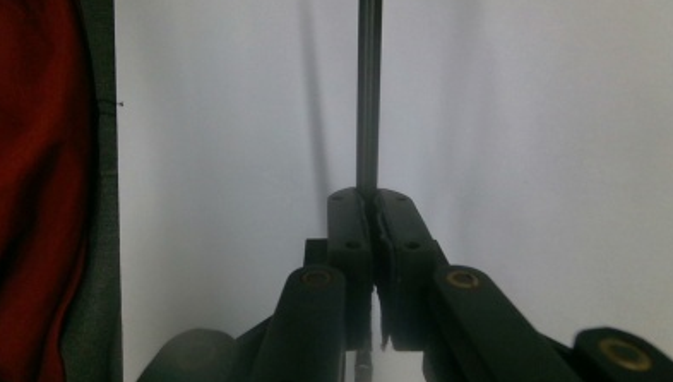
Measured from the camera, the red sleeve at (x=24, y=204) is 0.197 metres away.
The camera sees the spot at pixel (x=62, y=93) at a depth of 0.210 metres.
In this image, the depth of the spot at pixel (x=648, y=297) is roughly 0.155 metres.
The spot at pixel (x=67, y=333) and the spot at pixel (x=184, y=196) differ in depth, and the closer of them is the spot at pixel (x=184, y=196).
Between the spot at pixel (x=184, y=196) and the red sleeve at (x=24, y=204), the distance is 0.106 metres.
In this image, the depth of the spot at pixel (x=98, y=247) is roughly 0.221 metres.
